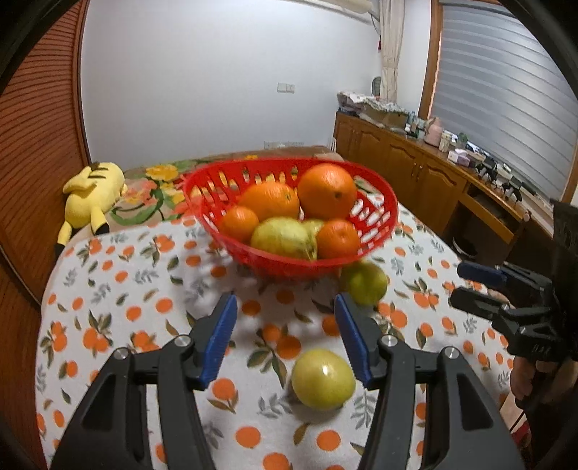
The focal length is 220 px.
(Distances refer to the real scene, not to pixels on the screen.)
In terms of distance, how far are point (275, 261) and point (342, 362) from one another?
0.317ft

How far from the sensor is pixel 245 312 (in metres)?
0.23

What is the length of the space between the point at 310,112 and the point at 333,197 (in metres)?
2.15

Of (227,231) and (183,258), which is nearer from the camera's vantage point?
(227,231)

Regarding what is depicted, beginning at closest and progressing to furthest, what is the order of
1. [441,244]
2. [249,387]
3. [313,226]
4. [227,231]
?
[249,387], [227,231], [313,226], [441,244]

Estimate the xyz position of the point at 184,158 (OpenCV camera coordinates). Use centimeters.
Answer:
(-97.3, -77.5, 183.9)

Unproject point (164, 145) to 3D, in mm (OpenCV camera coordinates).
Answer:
(-1126, -868, 1679)

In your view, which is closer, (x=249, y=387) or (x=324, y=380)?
(x=324, y=380)

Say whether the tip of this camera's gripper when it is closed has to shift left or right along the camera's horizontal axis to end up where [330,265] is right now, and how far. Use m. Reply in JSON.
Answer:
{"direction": "right", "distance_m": 0.035}

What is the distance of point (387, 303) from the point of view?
0.25 m

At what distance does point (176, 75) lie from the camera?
130.2 centimetres

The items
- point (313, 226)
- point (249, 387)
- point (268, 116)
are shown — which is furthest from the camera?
point (268, 116)

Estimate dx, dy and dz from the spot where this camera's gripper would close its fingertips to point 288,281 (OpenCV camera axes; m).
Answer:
(0.003, 0.014, 0.135)

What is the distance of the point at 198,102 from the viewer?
61.14 inches

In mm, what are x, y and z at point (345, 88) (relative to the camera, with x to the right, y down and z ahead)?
(620, -1603, 1880)

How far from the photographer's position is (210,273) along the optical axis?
26.1 centimetres

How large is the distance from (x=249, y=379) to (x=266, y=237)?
0.13 metres

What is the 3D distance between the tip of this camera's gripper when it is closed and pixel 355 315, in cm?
4.8

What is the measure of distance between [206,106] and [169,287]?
193.4 centimetres

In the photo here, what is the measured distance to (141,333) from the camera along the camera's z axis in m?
0.18

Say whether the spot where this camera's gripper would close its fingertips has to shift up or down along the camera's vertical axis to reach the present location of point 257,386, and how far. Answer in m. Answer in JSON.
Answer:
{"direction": "down", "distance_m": 0.095}

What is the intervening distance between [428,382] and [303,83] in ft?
7.55

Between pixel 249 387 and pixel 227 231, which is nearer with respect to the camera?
pixel 249 387

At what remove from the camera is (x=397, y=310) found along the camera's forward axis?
0.790 ft

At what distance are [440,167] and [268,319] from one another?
57.96 inches

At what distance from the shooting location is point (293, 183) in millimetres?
351

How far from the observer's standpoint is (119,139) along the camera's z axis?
56.27 inches
